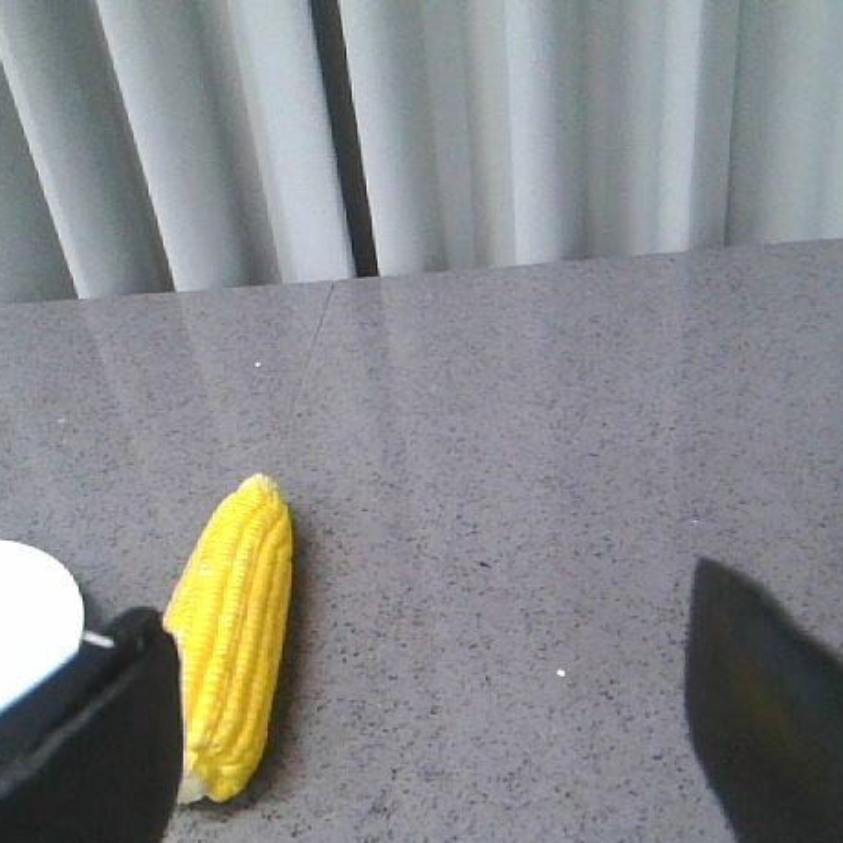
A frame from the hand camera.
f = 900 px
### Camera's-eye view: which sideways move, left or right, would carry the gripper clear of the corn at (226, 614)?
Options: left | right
right

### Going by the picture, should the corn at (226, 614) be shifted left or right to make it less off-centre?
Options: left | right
right

